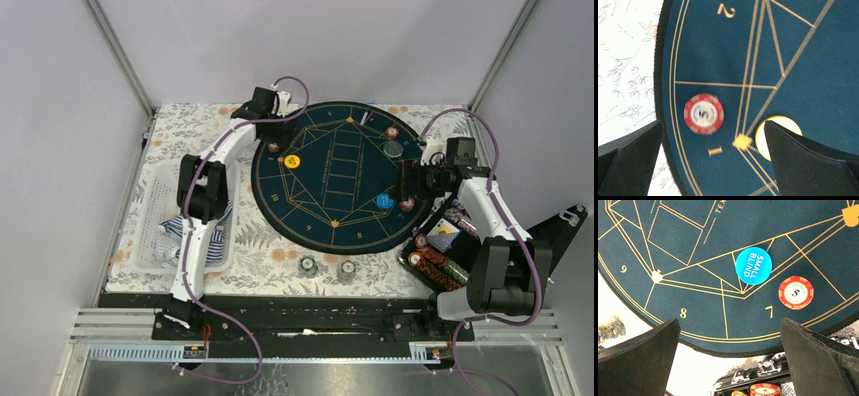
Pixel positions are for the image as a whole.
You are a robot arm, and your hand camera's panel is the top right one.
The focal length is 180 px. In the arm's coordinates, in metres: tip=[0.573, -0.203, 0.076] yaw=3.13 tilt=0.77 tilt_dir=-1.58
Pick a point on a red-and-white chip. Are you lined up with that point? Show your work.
Red-and-white chip: pixel (703, 114)
Spot straight below the gripper: (714, 115)
Error right in the image ~ -0.011 m
Error up in the image ~ 0.002 m
Image right, in the arm's axes = (cos(yaw), sin(yaw)) = (cos(3.13), sin(3.13)) = (-1.000, 0.012)
Image up, in the arm's axes = (-sin(yaw), cos(yaw)) = (-0.012, -1.000)
Move = error right * image right + error up * image up = -0.011 * (-1.000, 0.012) + 0.002 * (-0.012, -1.000) = (0.011, -0.002) m
New position = tip + move = (0.573, -0.203) + (0.011, -0.002) = (0.584, -0.205) m
Length of the move = sqrt(0.011**2 + (-0.002)**2) = 0.011 m
Lined up (within 0.02 m)? 0.011 < 0.02, so yes
